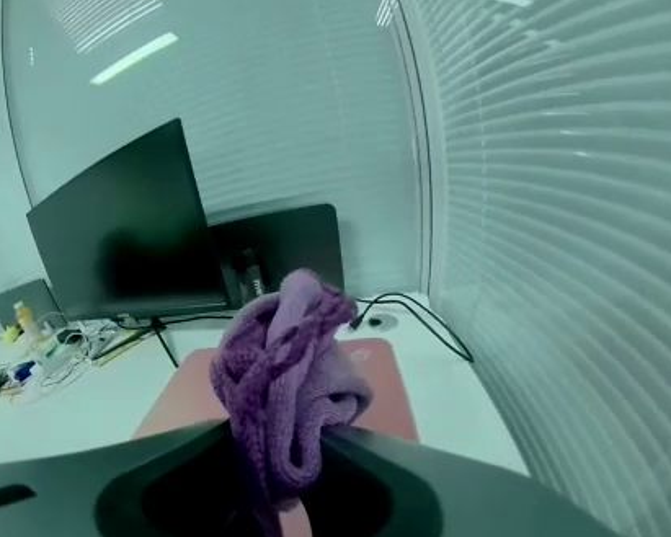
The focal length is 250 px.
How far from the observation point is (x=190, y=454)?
0.157ft

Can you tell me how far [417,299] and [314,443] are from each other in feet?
1.93

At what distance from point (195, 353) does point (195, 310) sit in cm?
11.2

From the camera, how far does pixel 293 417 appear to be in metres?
0.07

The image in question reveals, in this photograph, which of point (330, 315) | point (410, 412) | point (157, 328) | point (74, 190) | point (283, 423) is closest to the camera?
point (283, 423)

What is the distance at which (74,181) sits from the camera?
0.35m

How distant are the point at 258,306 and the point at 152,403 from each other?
451 mm

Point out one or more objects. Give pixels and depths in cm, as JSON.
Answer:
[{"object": "bunched purple cloth", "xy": [283, 364], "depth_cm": 8.2}]

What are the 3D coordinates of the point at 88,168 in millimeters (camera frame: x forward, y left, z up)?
(347, 492, 237)

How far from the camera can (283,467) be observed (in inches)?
2.54

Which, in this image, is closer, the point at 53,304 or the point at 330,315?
the point at 330,315

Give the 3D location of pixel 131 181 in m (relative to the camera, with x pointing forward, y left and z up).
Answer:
(0.362, 0.372, 0.182)

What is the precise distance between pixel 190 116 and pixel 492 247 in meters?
0.70

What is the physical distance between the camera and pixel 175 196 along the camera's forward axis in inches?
14.82

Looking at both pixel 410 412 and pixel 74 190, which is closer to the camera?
pixel 410 412

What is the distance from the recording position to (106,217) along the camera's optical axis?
382 mm

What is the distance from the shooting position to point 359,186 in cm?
59.3

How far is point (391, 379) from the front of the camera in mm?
384
